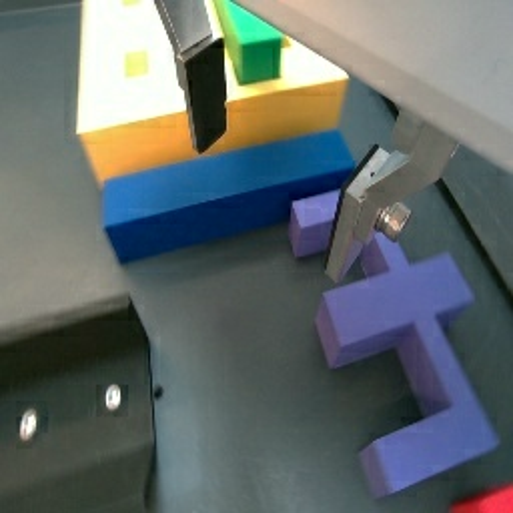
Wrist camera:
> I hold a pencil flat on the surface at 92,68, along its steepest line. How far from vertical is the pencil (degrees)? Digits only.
87
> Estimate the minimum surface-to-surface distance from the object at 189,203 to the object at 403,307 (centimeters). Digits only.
4.6
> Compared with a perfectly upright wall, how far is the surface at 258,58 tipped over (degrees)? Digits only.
2
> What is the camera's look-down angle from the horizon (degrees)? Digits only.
55
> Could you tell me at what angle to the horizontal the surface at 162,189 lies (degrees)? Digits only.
1
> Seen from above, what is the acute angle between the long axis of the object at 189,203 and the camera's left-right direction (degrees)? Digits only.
15
